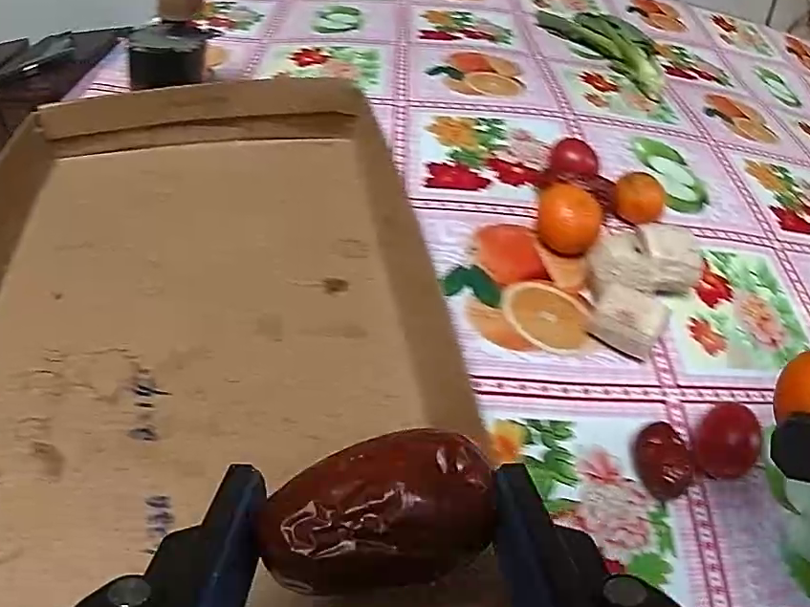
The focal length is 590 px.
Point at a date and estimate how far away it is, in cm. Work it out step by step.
Position in the image: (376, 509)
Edges: (257, 527), (494, 498)
Apparent size = √((494 - 257)² + (527 - 498)²) = 239 px
True size ≈ 4.5 cm
Distance = focal length × true size / apparent size = 590 × 4.5 / 239 = 11.1 cm
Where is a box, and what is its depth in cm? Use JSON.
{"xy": [175, 294], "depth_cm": 25.3}
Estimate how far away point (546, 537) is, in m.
0.092
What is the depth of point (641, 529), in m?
0.194
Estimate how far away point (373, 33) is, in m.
0.495
